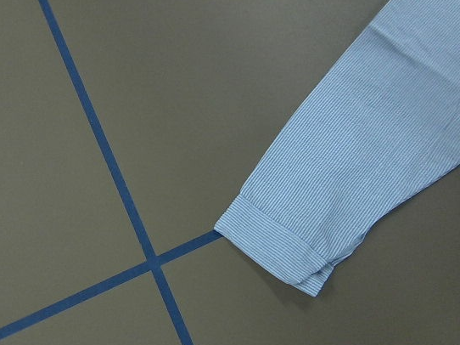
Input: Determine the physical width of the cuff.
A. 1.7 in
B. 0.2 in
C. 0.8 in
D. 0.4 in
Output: A
